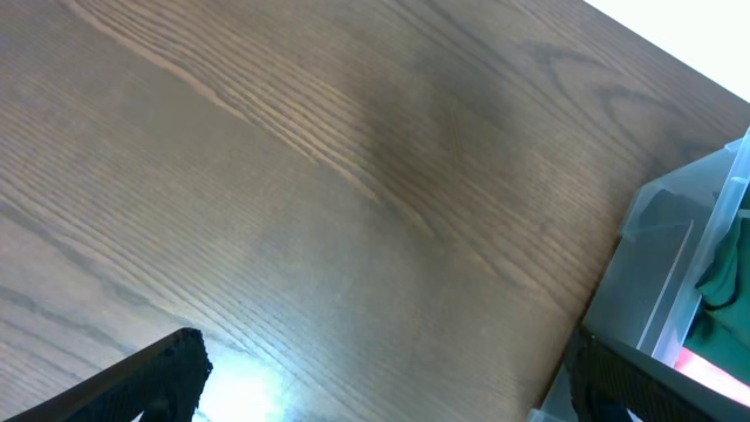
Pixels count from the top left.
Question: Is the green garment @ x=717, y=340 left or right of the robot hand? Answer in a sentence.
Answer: To reach the green garment @ x=717, y=340, the hand has to go right.

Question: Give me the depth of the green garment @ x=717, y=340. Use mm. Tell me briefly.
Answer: The green garment @ x=717, y=340 sits 271 millimetres from the camera.

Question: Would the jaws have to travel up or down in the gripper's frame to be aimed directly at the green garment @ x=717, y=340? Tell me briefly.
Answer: The gripper should go down.

